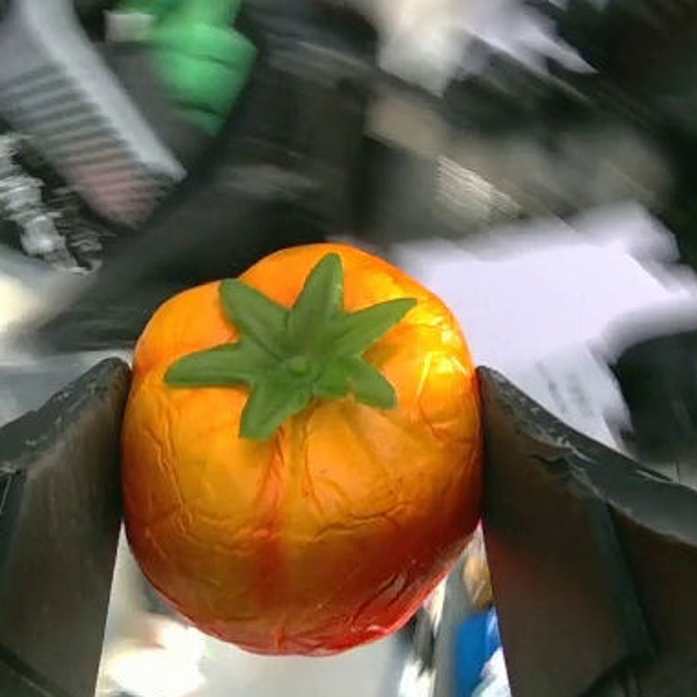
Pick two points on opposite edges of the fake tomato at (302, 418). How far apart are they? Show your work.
Physical size ≈ 7.3 cm
Edge pixels: (302, 246), (302, 654)
Apparent size = 654 − 246 = 408 px
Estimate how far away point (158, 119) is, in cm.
49.0
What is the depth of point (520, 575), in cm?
10.2
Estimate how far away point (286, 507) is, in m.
0.114
